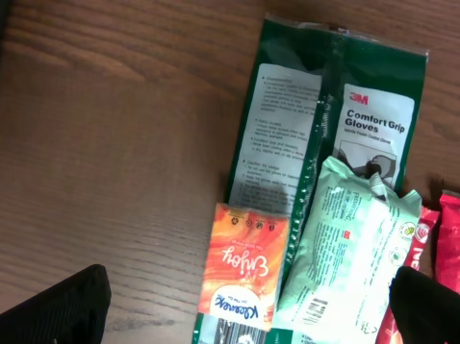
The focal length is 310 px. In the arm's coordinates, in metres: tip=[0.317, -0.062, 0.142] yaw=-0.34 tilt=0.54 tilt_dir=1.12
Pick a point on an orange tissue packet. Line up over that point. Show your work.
Orange tissue packet: pixel (248, 240)
Going straight down, the gripper lands at: (235, 238)
Gap right in the picture ~ 0.009 m
Gap up in the picture ~ -0.001 m
Picture right, in the arm's axes = (cos(yaw), sin(yaw)) = (cos(-0.34), sin(-0.34)) = (0.943, -0.333)
Picture up, in the arm's axes = (-sin(yaw), cos(yaw)) = (0.333, 0.943)
Move = gap right * picture right + gap up * picture up = 0.009 * (0.943, -0.333) + (-0.001) * (0.333, 0.943) = (0.008, -0.004) m
New position = tip + move = (0.317, -0.062) + (0.008, -0.004) = (0.325, -0.066) m
Length of the move = sqrt(0.008**2 + (-0.004)**2) = 0.009 m
Lined up before moving (within 0.02 m)? 0.009 < 0.02, so yes
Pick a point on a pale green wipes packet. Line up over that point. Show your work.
Pale green wipes packet: pixel (364, 220)
Going straight down, the gripper lands at: (235, 238)
Gap right in the picture ~ 0.089 m
Gap up in the picture ~ 0.012 m
Picture right, in the arm's axes = (cos(yaw), sin(yaw)) = (cos(-0.34), sin(-0.34)) = (0.943, -0.333)
Picture up, in the arm's axes = (-sin(yaw), cos(yaw)) = (0.333, 0.943)
Move = gap right * picture right + gap up * picture up = 0.089 * (0.943, -0.333) + 0.012 * (0.333, 0.943) = (0.088, -0.018) m
New position = tip + move = (0.317, -0.062) + (0.088, -0.018) = (0.405, -0.080) m
Length of the move = sqrt(0.088**2 + (-0.018)**2) = 0.090 m
Lined up before moving (within 0.02 m)? 0.090 >= 0.02, so no
